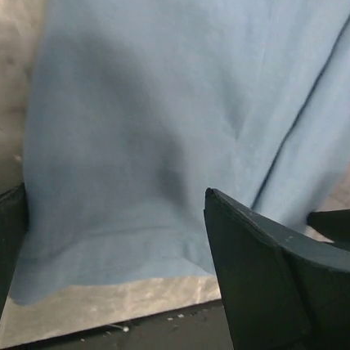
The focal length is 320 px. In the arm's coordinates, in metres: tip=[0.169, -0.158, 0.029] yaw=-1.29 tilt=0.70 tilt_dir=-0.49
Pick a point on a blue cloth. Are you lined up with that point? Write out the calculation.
Blue cloth: pixel (178, 104)
Where the gripper would land, going straight down: (100, 179)
Gap right in the picture ≈ 0.048 m
Gap up in the picture ≈ 0.032 m
Picture right, in the arm's axes = (cos(yaw), sin(yaw)) = (cos(-1.29), sin(-1.29)) = (0.277, -0.961)
Picture up, in the arm's axes = (-sin(yaw), cos(yaw)) = (0.961, 0.277)
Move = gap right × picture right + gap up × picture up = 0.048 × (0.277, -0.961) + 0.032 × (0.961, 0.277) = (0.044, -0.037) m
Target = tip + move = (0.169, -0.158) + (0.044, -0.037) = (0.213, -0.195) m
Distance to move = √(0.044² + (-0.037)²) = 0.057 m
Lined up (within 0.02 m)? 0.057 ≥ 0.02, so no
